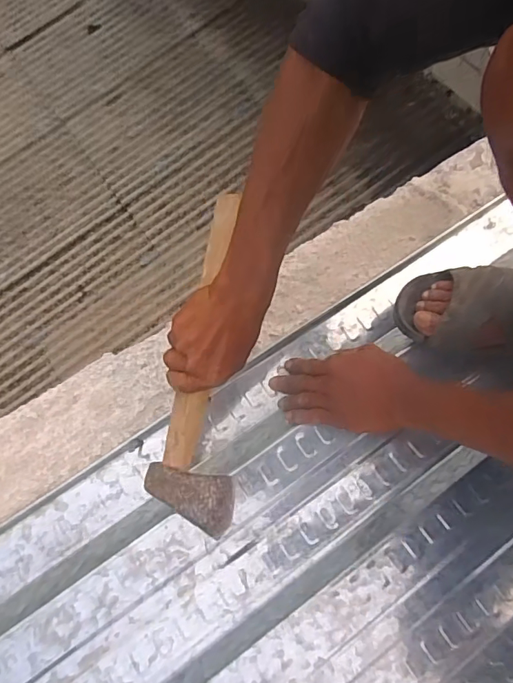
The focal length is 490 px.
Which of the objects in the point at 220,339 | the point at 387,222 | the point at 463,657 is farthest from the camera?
the point at 387,222

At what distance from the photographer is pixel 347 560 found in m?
0.551

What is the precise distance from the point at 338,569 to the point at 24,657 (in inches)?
13.21

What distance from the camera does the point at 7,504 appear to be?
0.580 metres

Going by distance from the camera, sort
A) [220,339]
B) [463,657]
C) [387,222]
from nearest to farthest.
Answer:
[220,339] < [463,657] < [387,222]

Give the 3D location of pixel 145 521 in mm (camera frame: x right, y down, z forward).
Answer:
(-124, 201, 547)

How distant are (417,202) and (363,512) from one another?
457 millimetres

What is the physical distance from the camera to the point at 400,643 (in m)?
0.529

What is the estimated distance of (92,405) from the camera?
2.045 ft

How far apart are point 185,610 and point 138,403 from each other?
0.794ft

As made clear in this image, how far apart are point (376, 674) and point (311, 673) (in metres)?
0.070

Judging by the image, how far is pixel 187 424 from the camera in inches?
19.54

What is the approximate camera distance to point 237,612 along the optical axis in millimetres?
501

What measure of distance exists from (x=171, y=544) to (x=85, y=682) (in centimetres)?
14.7

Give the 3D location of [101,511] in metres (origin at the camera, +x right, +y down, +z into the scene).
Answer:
(-0.181, 0.199, 0.574)

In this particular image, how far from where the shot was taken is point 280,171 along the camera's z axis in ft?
1.363

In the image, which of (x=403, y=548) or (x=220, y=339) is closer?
(x=220, y=339)

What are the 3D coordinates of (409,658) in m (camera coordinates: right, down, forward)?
(0.164, 0.340, 0.524)

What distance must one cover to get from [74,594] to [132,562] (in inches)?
2.55

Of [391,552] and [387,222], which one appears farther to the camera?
[387,222]

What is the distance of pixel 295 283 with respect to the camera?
2.230 feet

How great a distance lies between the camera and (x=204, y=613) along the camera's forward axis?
19.79 inches
